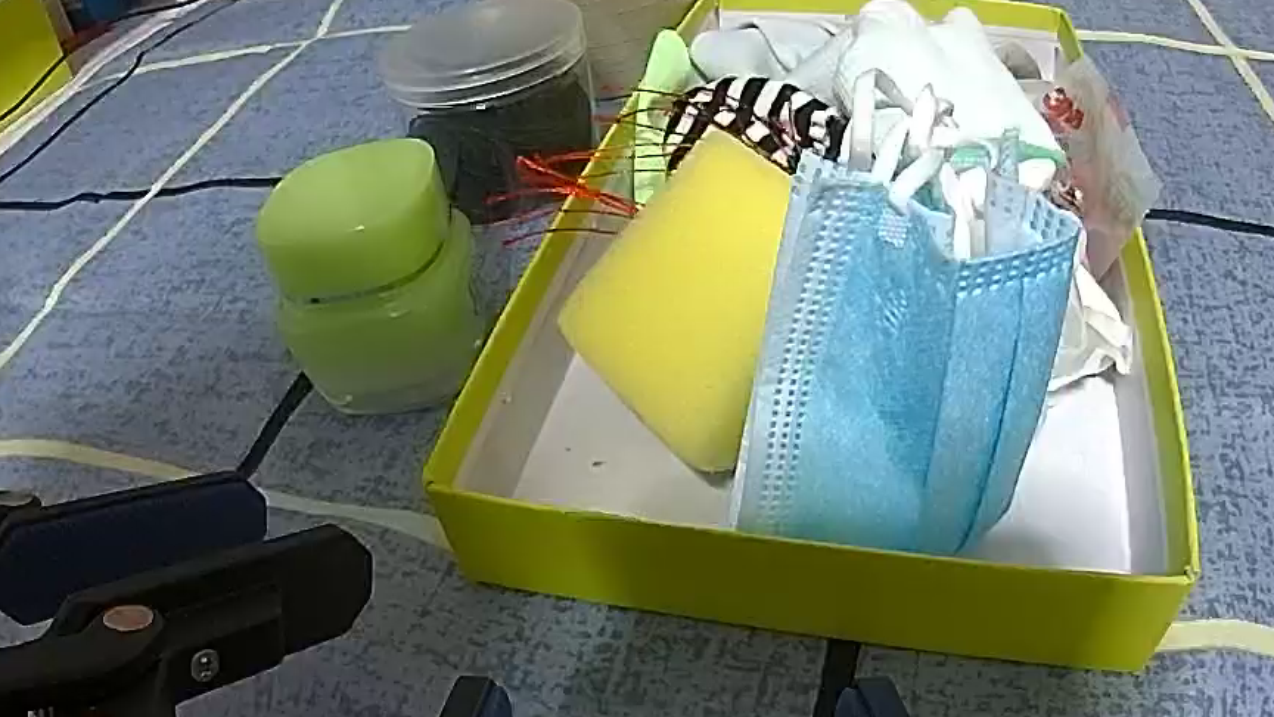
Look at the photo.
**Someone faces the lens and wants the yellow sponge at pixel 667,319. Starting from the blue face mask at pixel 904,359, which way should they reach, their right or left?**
Right

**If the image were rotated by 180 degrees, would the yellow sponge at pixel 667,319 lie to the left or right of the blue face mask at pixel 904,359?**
Right

